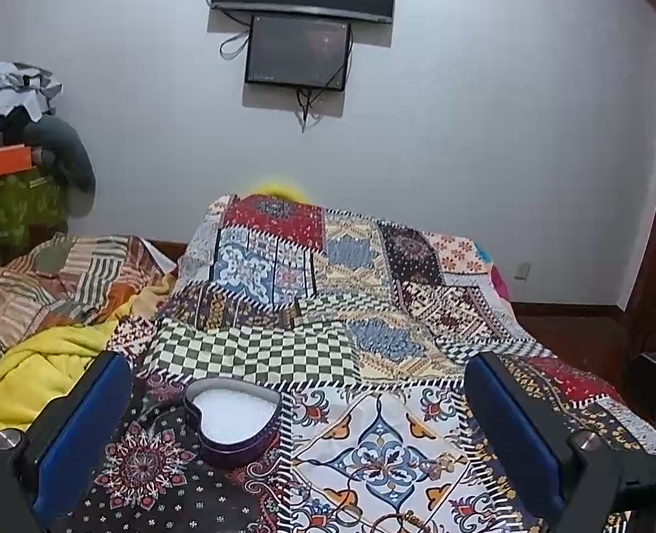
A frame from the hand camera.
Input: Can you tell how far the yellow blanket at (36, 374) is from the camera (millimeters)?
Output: Looks like 412 mm.
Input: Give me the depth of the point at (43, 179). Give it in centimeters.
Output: I'd say 133.6 cm.
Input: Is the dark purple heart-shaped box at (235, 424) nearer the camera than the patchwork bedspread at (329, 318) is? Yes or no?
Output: Yes
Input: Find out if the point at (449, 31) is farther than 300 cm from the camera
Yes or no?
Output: No
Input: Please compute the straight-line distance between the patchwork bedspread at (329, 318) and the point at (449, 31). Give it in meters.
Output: Approximately 1.430 m.
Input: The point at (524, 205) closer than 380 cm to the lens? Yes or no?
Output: Yes
